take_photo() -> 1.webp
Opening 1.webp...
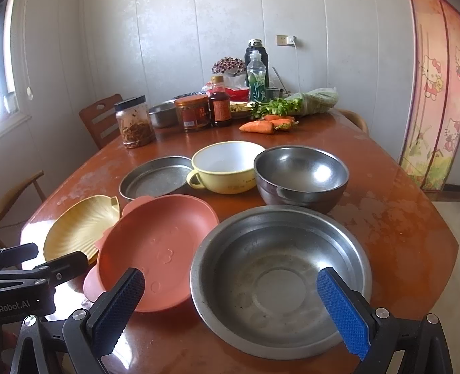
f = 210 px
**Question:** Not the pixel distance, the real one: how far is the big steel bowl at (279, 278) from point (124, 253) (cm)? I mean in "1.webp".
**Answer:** 17.0 cm

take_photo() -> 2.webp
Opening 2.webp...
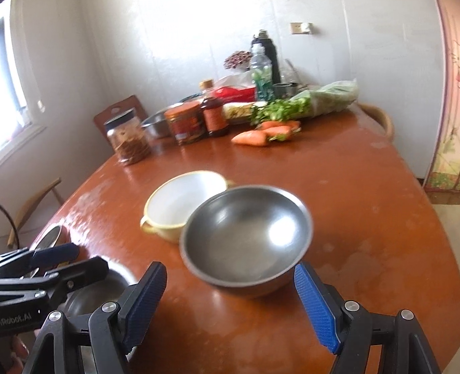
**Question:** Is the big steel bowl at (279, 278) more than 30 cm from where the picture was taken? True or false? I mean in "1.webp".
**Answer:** false

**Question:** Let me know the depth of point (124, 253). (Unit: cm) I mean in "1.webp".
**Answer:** 20.5 cm

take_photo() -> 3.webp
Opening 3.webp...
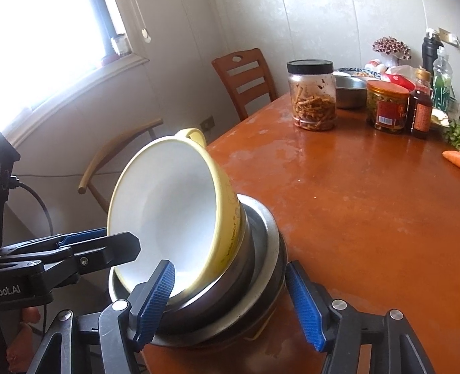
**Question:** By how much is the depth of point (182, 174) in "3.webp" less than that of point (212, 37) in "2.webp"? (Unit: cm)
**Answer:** 81.2 cm

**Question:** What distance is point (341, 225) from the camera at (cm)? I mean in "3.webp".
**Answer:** 20.6 cm

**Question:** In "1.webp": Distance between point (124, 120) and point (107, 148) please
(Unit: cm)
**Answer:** 15.9 cm

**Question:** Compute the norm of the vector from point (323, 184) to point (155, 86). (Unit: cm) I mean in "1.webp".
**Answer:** 133.2 cm

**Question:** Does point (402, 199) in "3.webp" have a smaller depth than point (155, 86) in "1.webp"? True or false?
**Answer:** true

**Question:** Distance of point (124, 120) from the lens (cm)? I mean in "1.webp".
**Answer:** 48.6 cm

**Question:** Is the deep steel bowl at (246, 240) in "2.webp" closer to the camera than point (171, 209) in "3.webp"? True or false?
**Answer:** false

